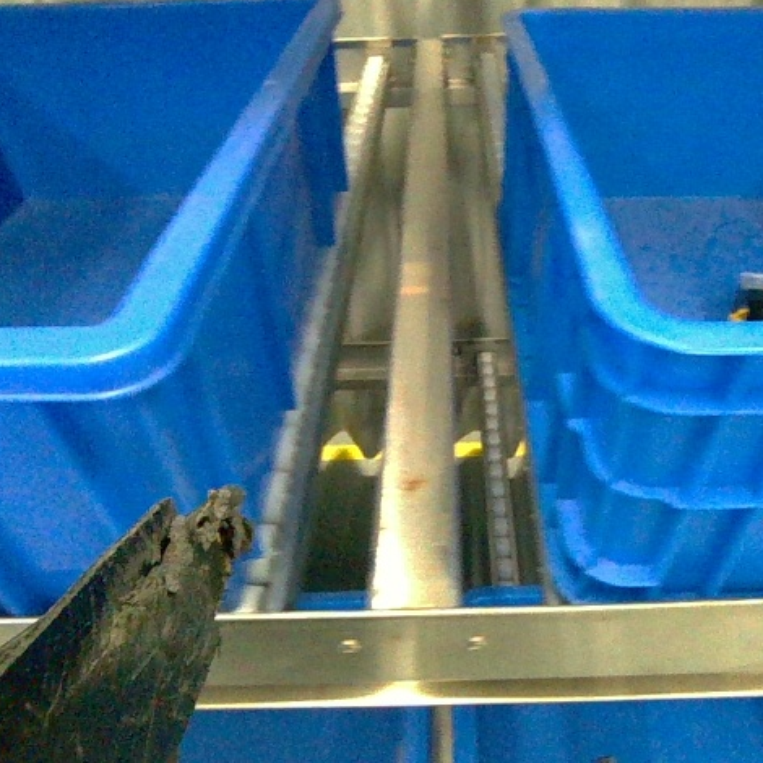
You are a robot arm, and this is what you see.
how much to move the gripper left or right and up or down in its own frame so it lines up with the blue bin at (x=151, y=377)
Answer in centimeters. You'd move 10.2 centimeters to the left and 3.1 centimeters down.
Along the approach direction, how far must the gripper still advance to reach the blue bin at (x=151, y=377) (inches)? The blue bin at (x=151, y=377) is 3.9 inches ahead.
